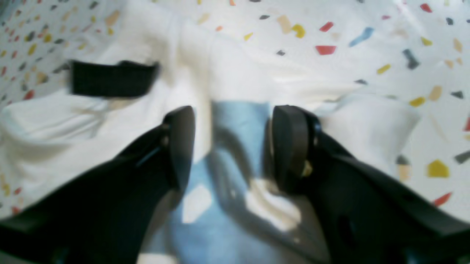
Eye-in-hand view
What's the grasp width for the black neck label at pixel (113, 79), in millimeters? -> The real width of the black neck label at pixel (113, 79) is roughly 26mm.
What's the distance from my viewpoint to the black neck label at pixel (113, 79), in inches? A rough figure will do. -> The z-distance from the camera to the black neck label at pixel (113, 79) is 6in.
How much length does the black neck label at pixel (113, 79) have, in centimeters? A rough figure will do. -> The longest measurement of the black neck label at pixel (113, 79) is around 7cm.
